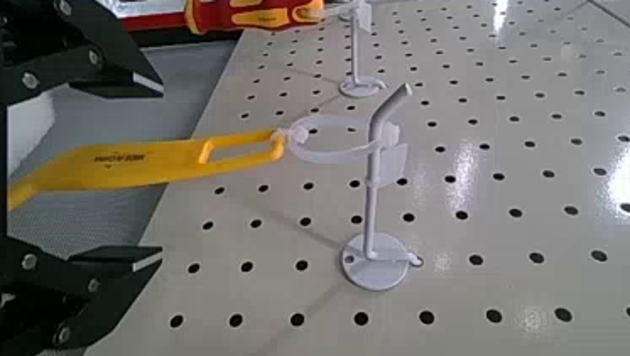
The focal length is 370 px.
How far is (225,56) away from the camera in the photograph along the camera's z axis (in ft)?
1.50

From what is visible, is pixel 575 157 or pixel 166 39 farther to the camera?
pixel 166 39

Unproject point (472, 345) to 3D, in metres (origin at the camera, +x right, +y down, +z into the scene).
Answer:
(0.065, 0.069, 0.150)

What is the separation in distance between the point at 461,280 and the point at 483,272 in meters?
0.01

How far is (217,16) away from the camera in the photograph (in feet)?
0.86

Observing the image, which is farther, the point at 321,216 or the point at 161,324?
the point at 321,216

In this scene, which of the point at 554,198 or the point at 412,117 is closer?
the point at 554,198

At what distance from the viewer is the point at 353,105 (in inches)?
11.47

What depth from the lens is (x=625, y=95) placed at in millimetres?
261

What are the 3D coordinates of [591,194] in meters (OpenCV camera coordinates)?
(0.154, 0.009, 0.199)

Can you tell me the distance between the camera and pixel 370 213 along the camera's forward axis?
154mm

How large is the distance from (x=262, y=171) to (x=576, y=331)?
0.19m

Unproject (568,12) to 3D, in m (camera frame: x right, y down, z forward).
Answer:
(0.269, -0.177, 0.379)

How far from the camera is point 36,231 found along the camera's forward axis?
0.878 feet

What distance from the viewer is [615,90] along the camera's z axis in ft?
0.88

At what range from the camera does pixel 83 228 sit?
0.869 feet

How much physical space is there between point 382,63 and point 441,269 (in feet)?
0.73

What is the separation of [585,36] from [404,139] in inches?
9.22

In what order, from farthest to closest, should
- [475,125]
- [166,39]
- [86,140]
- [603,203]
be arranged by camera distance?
[166,39]
[86,140]
[475,125]
[603,203]

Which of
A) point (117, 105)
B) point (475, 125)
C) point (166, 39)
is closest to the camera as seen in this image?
point (475, 125)

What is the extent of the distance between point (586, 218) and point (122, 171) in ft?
0.72

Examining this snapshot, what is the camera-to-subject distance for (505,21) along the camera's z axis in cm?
38.0

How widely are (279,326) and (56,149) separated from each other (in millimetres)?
306
